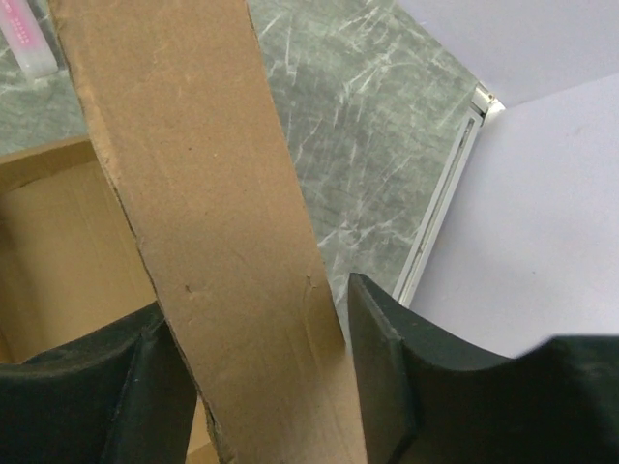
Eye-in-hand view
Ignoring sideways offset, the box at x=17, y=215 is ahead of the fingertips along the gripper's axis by 11.9 centimetres.
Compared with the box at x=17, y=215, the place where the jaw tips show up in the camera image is lower.
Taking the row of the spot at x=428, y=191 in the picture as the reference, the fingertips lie below it.
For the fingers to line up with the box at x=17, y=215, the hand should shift 19.7 centimetres to the left.
